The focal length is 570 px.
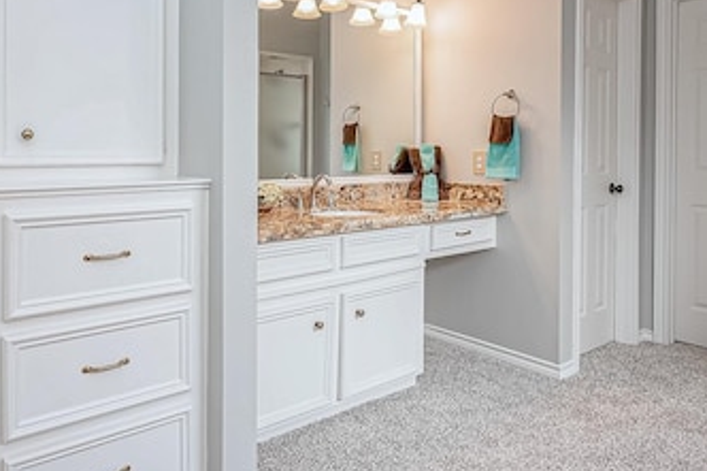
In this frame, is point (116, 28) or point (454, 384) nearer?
point (116, 28)

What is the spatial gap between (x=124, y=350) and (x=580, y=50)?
260cm

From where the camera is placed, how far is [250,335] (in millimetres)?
1769

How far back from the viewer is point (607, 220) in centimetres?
364

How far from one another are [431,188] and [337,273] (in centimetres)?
110

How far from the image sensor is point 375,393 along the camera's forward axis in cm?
270

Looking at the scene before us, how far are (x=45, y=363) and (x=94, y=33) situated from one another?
907 millimetres

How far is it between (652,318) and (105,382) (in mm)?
3285

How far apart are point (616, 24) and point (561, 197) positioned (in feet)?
4.12

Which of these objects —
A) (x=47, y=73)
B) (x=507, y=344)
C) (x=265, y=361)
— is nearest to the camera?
(x=47, y=73)

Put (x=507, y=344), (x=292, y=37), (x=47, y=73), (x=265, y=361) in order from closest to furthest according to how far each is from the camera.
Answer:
(x=47, y=73), (x=265, y=361), (x=292, y=37), (x=507, y=344)

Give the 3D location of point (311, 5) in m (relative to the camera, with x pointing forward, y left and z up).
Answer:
(2.77, 0.22, 1.18)

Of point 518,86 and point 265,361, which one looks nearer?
point 265,361

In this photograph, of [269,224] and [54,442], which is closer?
[54,442]

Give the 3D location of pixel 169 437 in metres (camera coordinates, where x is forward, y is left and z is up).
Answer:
(1.71, 0.56, -0.59)

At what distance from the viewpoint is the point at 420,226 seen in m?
2.75

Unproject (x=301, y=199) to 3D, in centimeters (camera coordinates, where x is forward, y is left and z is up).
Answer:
(287, 28, 19)

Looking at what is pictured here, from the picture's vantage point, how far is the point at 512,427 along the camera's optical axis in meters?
2.58

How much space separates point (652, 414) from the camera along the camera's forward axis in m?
2.81

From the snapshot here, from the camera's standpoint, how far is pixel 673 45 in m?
3.50

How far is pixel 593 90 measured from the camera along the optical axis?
3.34 meters

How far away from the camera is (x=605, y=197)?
3591 mm

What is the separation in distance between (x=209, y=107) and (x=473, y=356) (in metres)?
2.28
